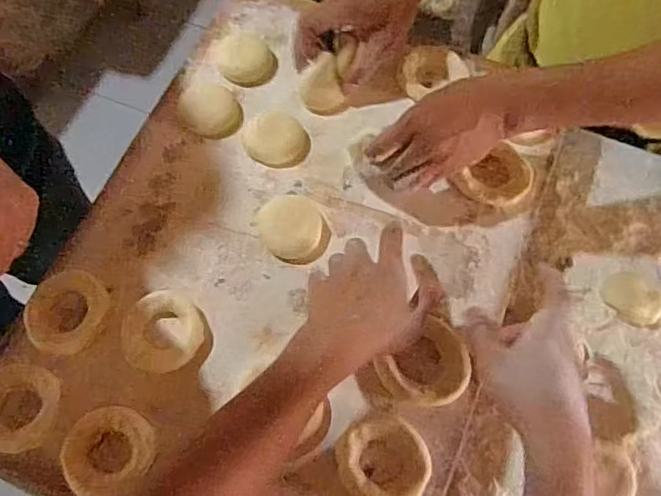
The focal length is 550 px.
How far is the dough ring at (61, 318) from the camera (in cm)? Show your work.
Opposite edges: (24, 312), (107, 312)
Real size ≈ 8.0 cm
Size in the image = 107 - 24 = 83 px
Depth = focal length * real size / size in the image = 550 * 8.0 / 83 = 53.0 cm
